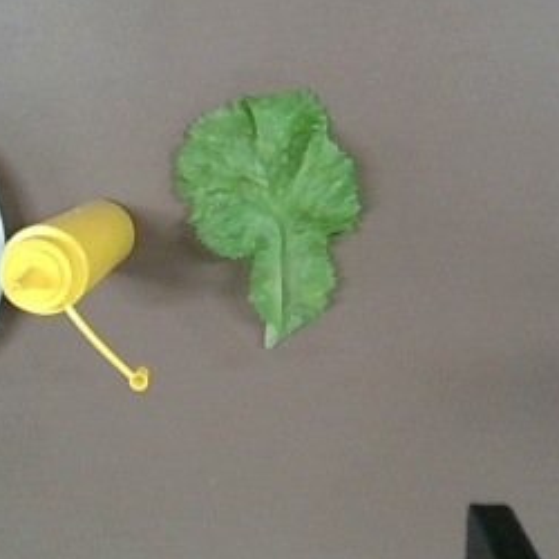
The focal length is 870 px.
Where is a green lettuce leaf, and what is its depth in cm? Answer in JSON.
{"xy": [264, 182], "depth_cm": 56.7}
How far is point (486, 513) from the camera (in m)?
0.142
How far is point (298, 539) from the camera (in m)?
0.620
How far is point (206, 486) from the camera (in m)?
0.616
